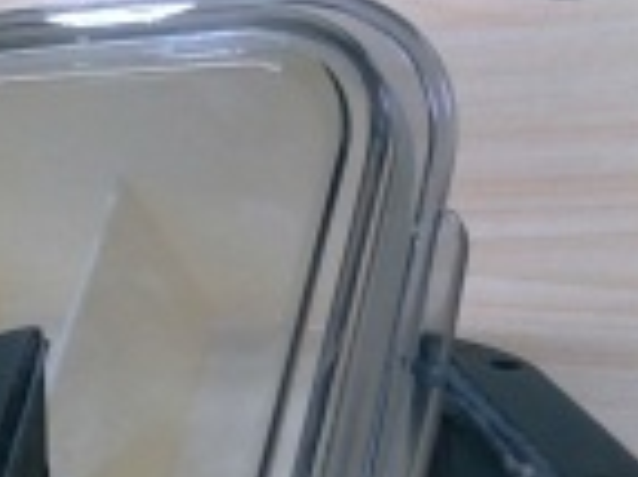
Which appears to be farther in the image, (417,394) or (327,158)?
(327,158)

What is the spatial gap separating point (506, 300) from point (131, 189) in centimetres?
7.6

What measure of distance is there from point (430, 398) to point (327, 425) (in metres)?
0.010

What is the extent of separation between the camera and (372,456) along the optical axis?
0.292 feet

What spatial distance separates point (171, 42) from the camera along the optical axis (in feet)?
0.446

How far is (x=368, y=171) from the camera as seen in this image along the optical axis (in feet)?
0.349

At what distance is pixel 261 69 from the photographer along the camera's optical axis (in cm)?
12.8

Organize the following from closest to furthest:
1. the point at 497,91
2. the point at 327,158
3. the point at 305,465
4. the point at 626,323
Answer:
the point at 305,465, the point at 327,158, the point at 626,323, the point at 497,91

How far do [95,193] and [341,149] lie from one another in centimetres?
7.3

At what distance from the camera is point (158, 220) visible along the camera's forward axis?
171 millimetres

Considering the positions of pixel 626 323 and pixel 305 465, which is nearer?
pixel 305 465

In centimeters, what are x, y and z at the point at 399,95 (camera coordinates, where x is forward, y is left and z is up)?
(11.4, -0.8, 1.6)

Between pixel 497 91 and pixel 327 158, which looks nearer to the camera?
pixel 327 158

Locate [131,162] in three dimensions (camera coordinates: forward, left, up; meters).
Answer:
(0.163, 0.032, 0.013)

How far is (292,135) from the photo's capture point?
5.26 inches

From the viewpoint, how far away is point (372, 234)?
10.1 cm

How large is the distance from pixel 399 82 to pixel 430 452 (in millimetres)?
44

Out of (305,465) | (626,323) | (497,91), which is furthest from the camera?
(497,91)

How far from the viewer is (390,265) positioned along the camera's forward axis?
0.098 meters

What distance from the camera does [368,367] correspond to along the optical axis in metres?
0.093

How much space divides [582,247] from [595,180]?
0.050 ft

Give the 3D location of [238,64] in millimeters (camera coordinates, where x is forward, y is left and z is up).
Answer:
(129, 11, 22)

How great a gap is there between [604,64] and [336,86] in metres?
0.116
